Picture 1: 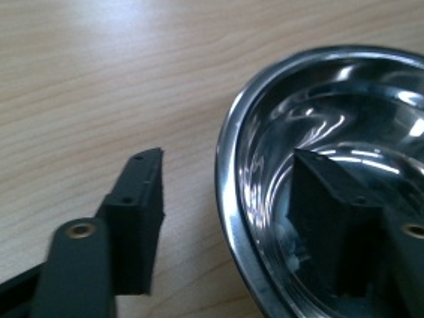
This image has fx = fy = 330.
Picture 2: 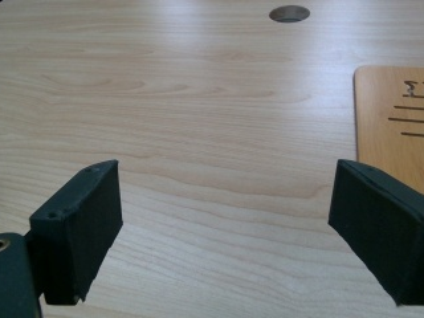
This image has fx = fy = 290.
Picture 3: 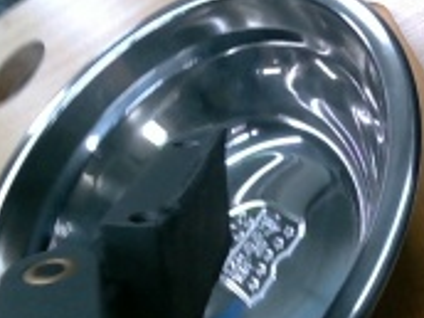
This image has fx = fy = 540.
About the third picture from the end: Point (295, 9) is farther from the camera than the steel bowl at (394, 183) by 9 cm.
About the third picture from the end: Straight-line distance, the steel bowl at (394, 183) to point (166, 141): 10 cm.
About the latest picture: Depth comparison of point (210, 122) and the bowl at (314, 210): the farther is point (210, 122).
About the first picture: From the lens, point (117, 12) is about 20 cm away.
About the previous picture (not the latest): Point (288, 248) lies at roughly 17 cm from the camera.
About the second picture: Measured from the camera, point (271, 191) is 20 cm away.
